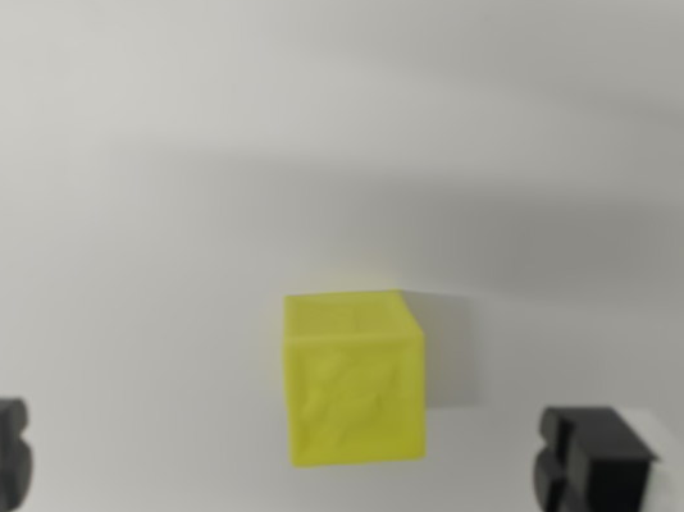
Query: Any idea how wide the yellow cube near (354, 343) is?
[A] 6 inches
[B] 4 inches
[C] 2 inches
[D] 3 inches
Result: C
Query: Give the depth of the yellow cube near (354, 343) relative to the camera.
[A] 7 inches
[B] 10 inches
Result: B
